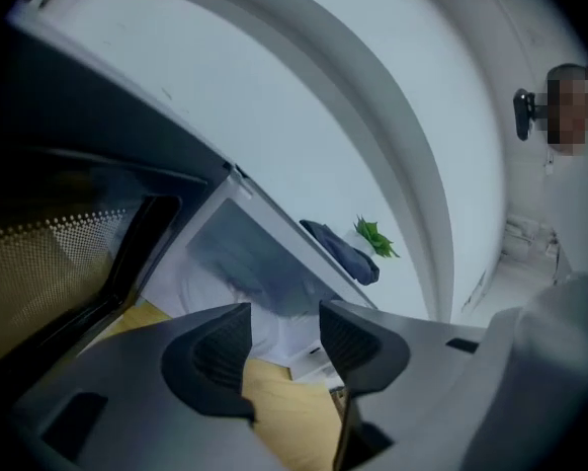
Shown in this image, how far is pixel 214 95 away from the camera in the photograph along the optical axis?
12.42 inches

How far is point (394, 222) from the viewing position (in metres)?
0.58

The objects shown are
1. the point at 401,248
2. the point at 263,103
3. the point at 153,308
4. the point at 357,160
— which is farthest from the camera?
the point at 401,248

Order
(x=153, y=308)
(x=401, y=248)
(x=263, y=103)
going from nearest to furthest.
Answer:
(x=153, y=308), (x=263, y=103), (x=401, y=248)

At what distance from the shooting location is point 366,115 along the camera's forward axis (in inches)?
16.73

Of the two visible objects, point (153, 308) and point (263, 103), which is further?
point (263, 103)

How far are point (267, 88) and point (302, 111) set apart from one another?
128 millimetres

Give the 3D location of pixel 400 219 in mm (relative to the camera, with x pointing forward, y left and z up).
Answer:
(586, -458, 67)

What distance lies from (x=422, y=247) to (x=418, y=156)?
497mm

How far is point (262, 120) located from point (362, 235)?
436 millimetres

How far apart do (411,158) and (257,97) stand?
56.2 cm

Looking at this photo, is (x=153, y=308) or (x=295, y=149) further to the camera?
(x=295, y=149)

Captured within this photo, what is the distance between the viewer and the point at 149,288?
166 mm

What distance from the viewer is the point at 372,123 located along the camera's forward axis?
17.17 inches

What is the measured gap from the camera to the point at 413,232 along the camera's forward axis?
0.63 m

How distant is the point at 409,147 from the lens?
417 millimetres

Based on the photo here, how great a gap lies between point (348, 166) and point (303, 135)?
7.16 inches

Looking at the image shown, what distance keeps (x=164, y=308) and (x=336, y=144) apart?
0.59 m

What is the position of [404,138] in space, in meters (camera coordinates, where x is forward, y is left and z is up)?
(0.404, -0.381, 0.328)

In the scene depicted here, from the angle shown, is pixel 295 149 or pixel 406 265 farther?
pixel 406 265

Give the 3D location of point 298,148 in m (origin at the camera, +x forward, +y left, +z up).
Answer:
(0.422, -0.014, 0.263)

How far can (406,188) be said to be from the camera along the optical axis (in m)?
0.55

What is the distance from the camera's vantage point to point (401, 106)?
0.32 meters
